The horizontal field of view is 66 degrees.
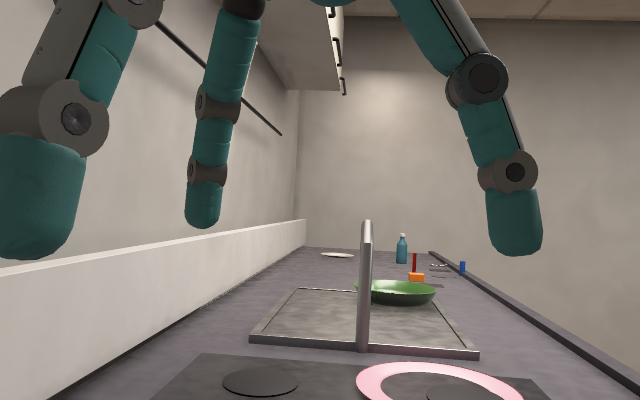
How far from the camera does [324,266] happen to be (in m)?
2.445

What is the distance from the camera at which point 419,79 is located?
376.6 cm

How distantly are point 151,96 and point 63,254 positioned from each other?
48.7cm

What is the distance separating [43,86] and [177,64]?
1343 millimetres

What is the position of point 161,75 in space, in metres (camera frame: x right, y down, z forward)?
(-0.411, -0.323, 1.269)

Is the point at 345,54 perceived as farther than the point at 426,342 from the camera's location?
Yes

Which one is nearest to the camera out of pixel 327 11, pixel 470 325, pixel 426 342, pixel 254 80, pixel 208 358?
pixel 208 358

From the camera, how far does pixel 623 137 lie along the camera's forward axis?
3629mm

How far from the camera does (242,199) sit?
2.190 meters

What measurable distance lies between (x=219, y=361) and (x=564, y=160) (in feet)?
11.447

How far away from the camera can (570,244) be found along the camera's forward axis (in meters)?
3.648

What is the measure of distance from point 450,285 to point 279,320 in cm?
105.1

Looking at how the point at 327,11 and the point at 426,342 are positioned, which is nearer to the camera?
the point at 426,342

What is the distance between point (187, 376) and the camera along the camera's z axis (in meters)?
0.788

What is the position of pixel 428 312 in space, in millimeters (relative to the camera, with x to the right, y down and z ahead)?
(307, 318, 1382)

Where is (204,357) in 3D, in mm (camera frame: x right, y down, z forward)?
(-210, 286, 888)

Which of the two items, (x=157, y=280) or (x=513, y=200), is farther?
(x=157, y=280)

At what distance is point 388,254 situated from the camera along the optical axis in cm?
329.4

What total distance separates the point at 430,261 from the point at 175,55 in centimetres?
208.9

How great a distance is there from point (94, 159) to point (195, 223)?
77.9 cm

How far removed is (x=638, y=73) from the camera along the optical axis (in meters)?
3.628

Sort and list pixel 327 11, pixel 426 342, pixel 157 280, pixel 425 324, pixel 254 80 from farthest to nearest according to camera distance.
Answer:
1. pixel 254 80
2. pixel 327 11
3. pixel 425 324
4. pixel 426 342
5. pixel 157 280

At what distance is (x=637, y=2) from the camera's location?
3332 mm
